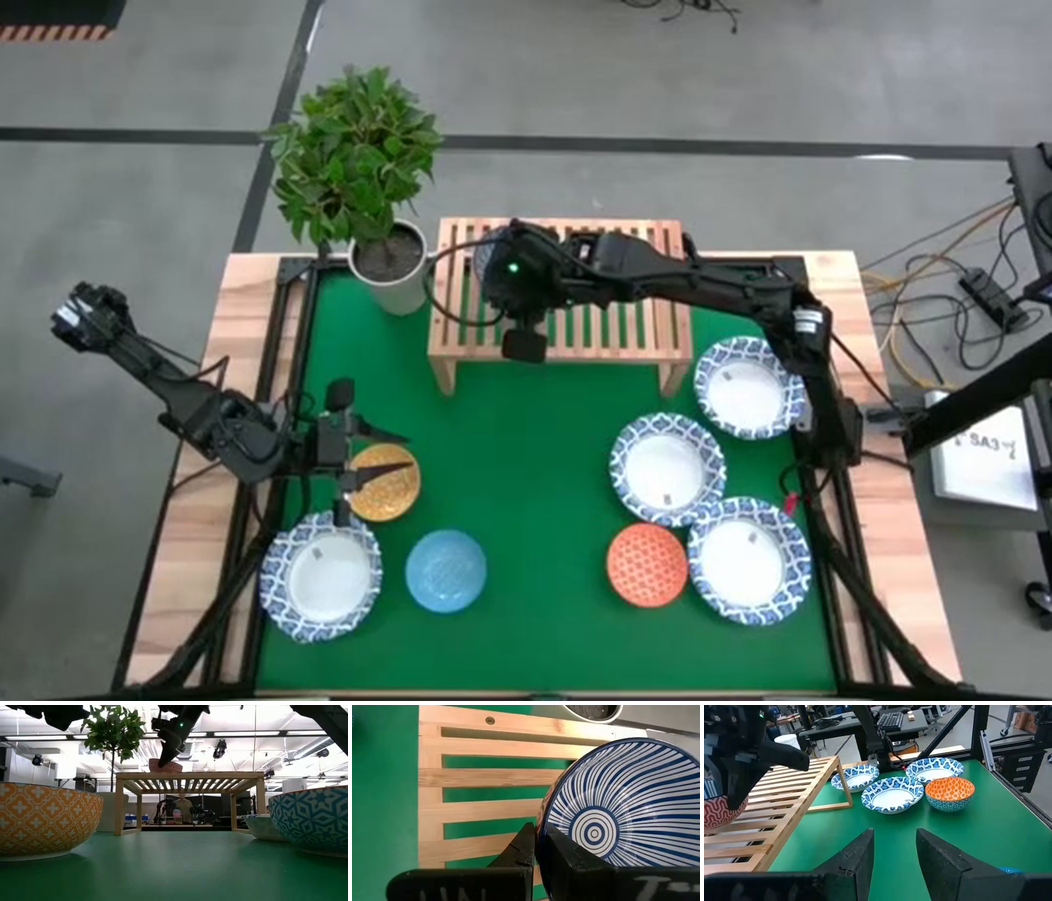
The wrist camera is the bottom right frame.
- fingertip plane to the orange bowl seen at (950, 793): 38.1 centimetres.
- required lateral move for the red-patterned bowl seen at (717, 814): Left.
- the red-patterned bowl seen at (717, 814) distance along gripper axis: 11.7 centimetres.
